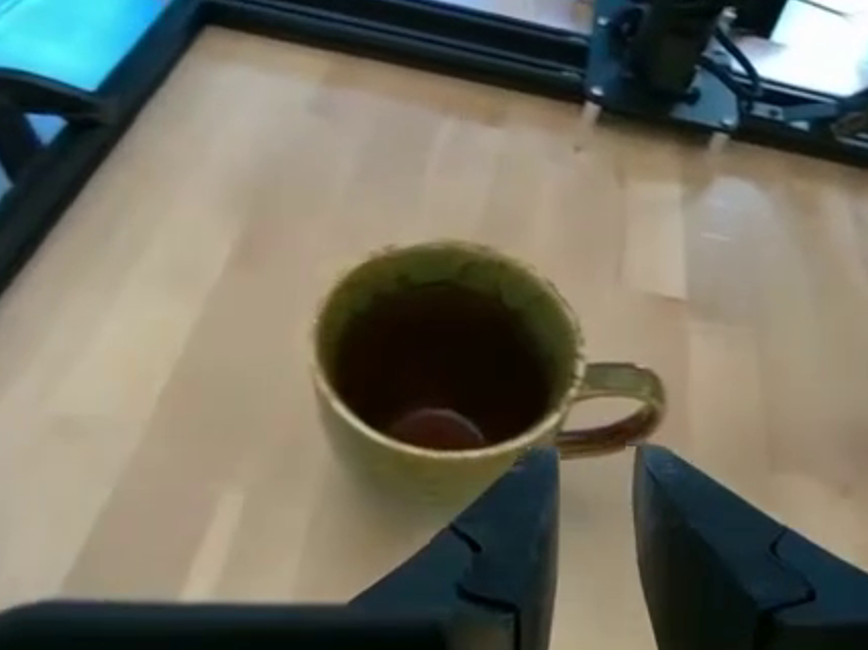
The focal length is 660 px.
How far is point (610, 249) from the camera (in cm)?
44.9
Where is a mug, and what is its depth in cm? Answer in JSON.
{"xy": [453, 369], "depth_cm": 32.2}
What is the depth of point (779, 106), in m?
0.548
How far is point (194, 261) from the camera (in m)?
0.384
